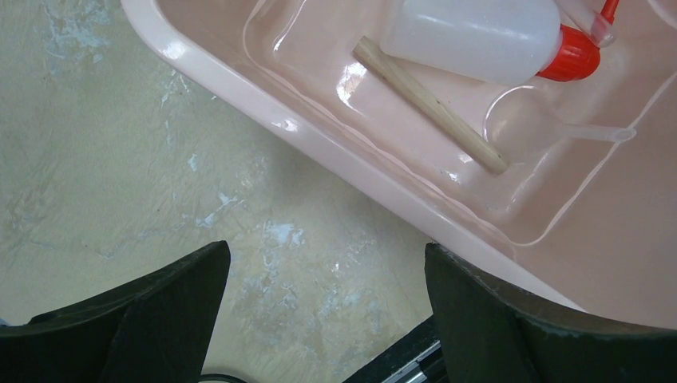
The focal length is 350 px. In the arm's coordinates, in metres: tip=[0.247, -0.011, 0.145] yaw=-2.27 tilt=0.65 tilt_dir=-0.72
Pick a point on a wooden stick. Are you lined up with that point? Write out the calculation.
Wooden stick: at (379, 63)
Going straight down, the gripper lands at: (329, 191)
Gap right in the image ≈ 0.035 m
Gap up in the image ≈ 0.098 m
Image right, in the arm's axes = (cos(yaw), sin(yaw)) = (cos(-2.27), sin(-2.27)) = (-0.644, -0.765)
Image up, in the arm's axes = (-sin(yaw), cos(yaw)) = (0.765, -0.644)
Move = gap right × image right + gap up × image up = 0.035 × (-0.644, -0.765) + 0.098 × (0.765, -0.644) = (0.052, -0.090) m
New position = tip + move = (0.247, -0.011) + (0.052, -0.090) = (0.299, -0.101) m
Distance to move = √(0.052² + (-0.090)²) = 0.104 m
Lined up (within 0.02 m)? 0.104 ≥ 0.02, so no
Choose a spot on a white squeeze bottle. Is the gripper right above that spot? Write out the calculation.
White squeeze bottle: at (499, 41)
Going straight down, the gripper lands at: (329, 191)
Gap right in the image ≈ 0.105 m
Gap up in the image ≈ 0.105 m
Image right, in the arm's axes = (cos(yaw), sin(yaw)) = (cos(-2.27), sin(-2.27)) = (-0.644, -0.765)
Image up, in the arm's axes = (-sin(yaw), cos(yaw)) = (0.765, -0.644)
Move = gap right × image right + gap up × image up = 0.105 × (-0.644, -0.765) + 0.105 × (0.765, -0.644) = (0.013, -0.148) m
New position = tip + move = (0.247, -0.011) + (0.013, -0.148) = (0.260, -0.159) m
Distance to move = √(0.013² + (-0.148)²) = 0.149 m
Lined up (within 0.02 m)? 0.149 ≥ 0.02, so no
